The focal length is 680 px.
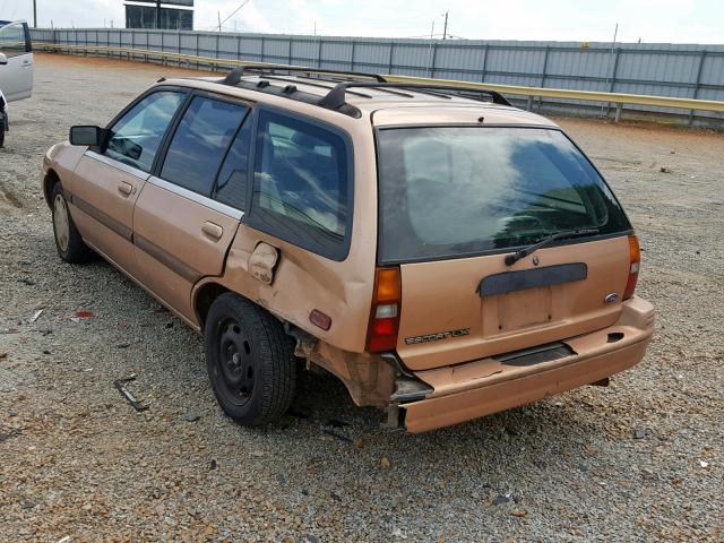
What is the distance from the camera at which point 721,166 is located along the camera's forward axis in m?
14.2

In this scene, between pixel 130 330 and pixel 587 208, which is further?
pixel 130 330

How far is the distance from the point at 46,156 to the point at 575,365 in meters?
4.51

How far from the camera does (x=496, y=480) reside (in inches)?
127

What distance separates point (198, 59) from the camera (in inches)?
1437

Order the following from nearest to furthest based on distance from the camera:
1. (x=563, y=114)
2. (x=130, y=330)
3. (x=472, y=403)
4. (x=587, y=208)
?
(x=472, y=403), (x=587, y=208), (x=130, y=330), (x=563, y=114)

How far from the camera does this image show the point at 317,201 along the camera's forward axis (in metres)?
3.04

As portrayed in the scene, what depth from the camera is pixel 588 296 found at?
3340 millimetres

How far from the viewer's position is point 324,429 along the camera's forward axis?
11.6 feet

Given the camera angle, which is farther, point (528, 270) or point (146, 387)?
point (146, 387)

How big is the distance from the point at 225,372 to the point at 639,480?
6.97 feet

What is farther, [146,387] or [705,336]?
[705,336]

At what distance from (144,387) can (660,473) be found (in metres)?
2.75

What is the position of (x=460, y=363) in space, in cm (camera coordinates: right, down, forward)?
(43, 40, 298)

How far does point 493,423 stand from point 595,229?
46.3 inches

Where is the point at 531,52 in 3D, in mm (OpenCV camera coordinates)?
(6617, -8565, 26688)

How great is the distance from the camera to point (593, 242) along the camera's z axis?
3340mm

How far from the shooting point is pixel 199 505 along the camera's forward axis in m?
2.90

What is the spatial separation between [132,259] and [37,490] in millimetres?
1802

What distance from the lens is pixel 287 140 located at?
332 centimetres

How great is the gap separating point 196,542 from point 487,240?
1.74 m

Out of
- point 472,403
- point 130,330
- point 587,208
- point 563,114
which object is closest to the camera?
point 472,403

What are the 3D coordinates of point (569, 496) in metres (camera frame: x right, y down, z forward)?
(0.96, 1.04, 3.14)
